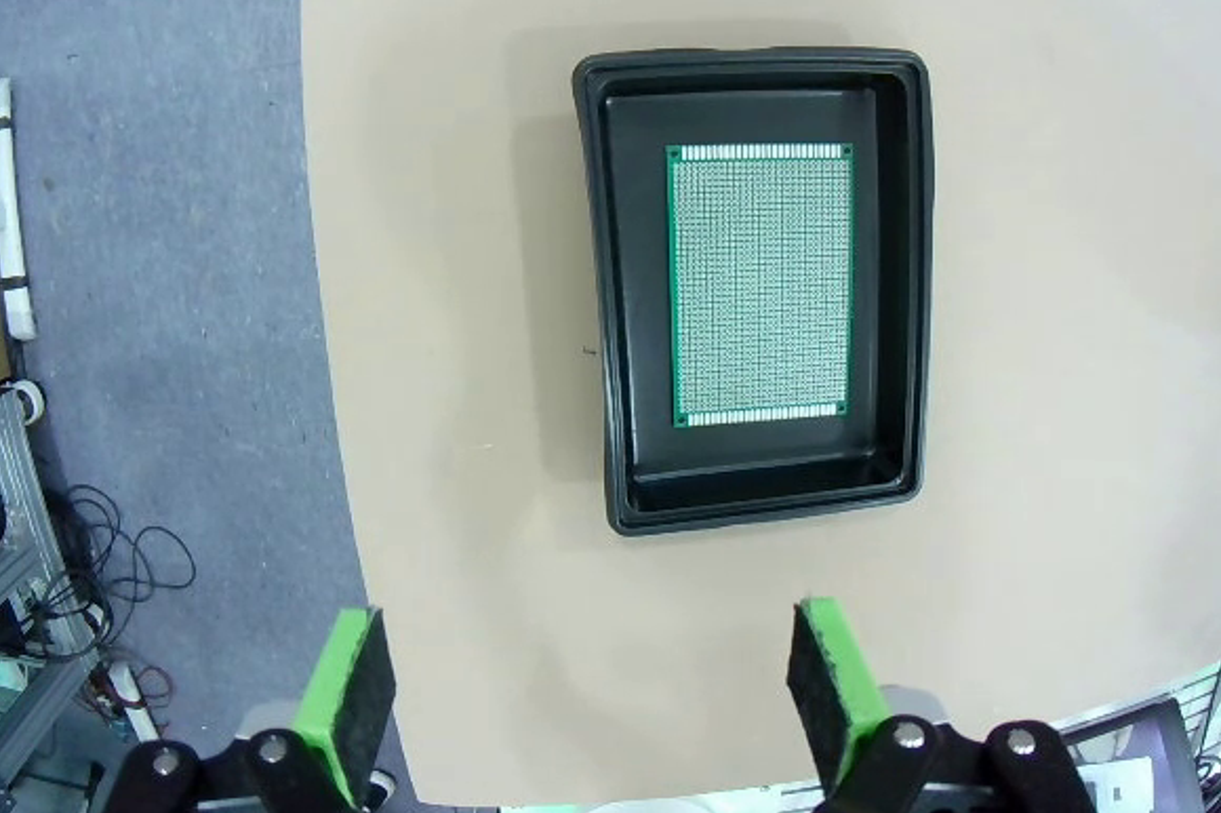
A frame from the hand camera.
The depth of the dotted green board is 303mm.
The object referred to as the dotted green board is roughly 119mm long.
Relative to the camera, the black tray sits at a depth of 287mm.
